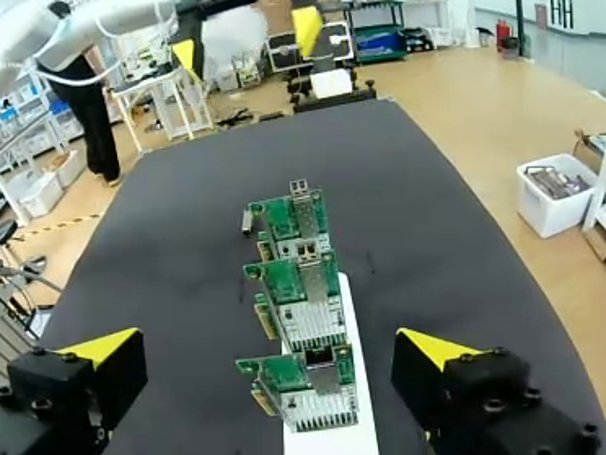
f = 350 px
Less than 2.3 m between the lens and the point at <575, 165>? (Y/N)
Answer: Y
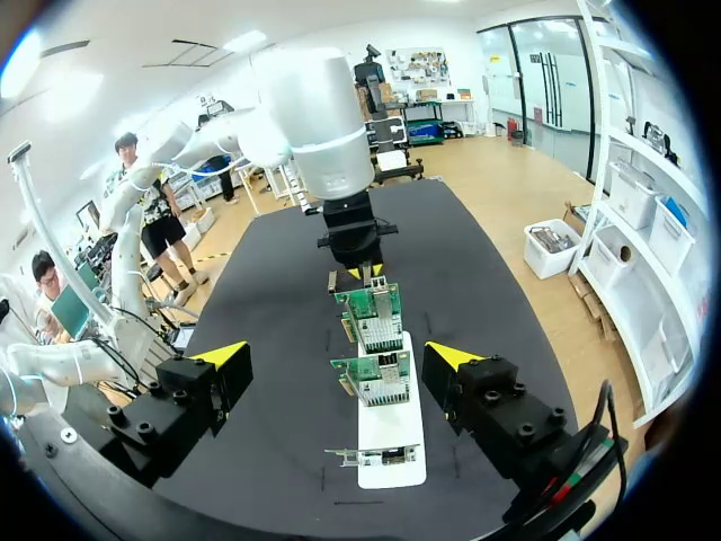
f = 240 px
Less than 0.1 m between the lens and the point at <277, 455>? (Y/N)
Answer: N
